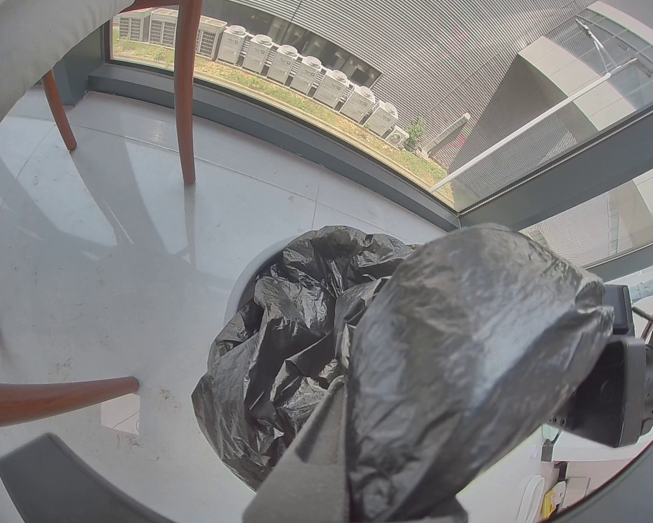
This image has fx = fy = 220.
I want to know how far point <325, 199> is from the camera. Answer in cm. Format: JSON
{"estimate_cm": 61.5}

How far from the camera would you say point <177, 384> is in cm? Format: JSON
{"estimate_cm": 32.7}

What's the distance to point <209, 106> from the camera position in cm? Format: JSON
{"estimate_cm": 47.8}

